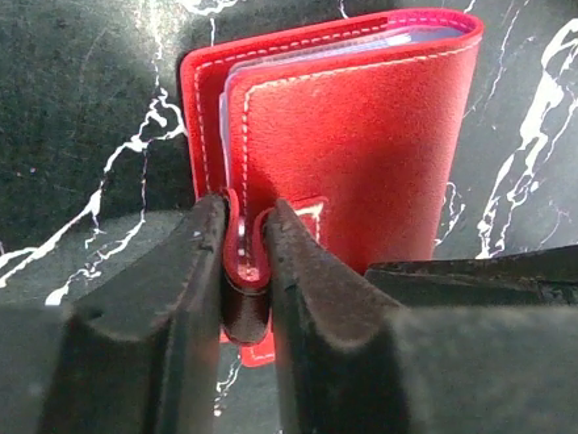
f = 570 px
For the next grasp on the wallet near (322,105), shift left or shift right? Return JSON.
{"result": "right"}
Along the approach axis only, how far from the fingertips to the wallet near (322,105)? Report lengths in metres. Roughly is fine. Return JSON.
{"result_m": 0.01}
